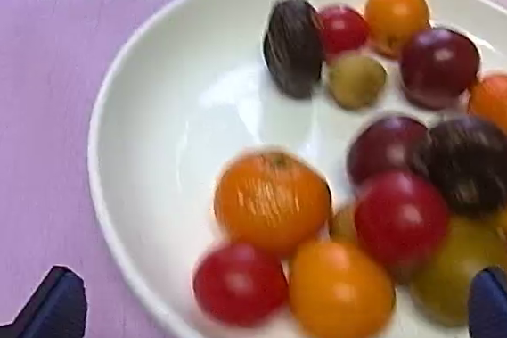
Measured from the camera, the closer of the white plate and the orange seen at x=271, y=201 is the orange.
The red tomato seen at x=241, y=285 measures 3.1 centimetres across.
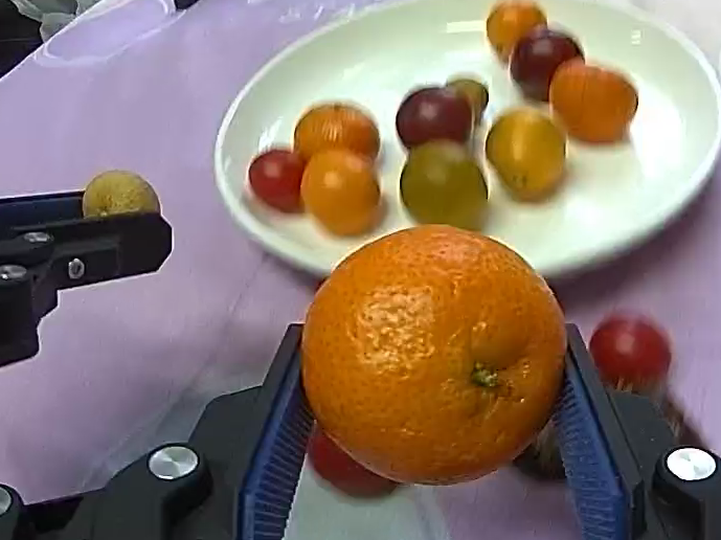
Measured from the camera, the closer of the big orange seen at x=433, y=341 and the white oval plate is the big orange.
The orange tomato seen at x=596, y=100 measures 4.3 centimetres across.
